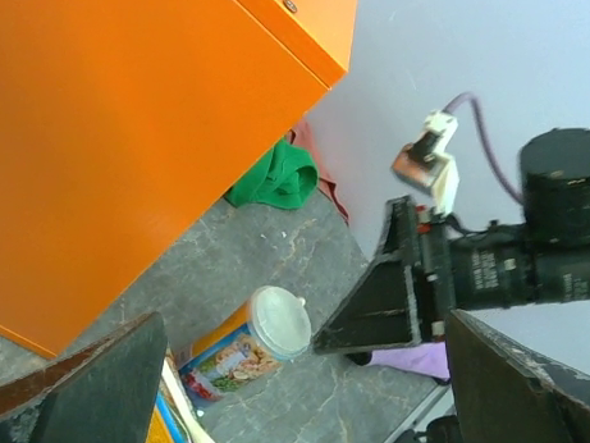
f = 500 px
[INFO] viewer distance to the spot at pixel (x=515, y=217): 79 cm
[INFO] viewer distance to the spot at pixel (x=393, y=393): 71 cm
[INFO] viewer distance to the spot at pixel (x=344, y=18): 28 cm
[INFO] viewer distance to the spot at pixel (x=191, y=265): 58 cm
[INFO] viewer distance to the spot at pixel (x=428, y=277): 34 cm
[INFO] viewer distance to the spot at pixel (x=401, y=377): 75 cm
